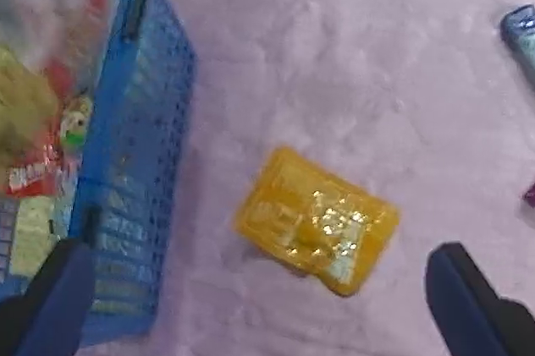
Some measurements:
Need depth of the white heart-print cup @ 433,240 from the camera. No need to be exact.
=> White heart-print cup not found
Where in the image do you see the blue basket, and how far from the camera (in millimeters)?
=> 164,77, 289 millimetres
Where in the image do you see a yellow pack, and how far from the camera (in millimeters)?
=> 317,221, 287 millimetres
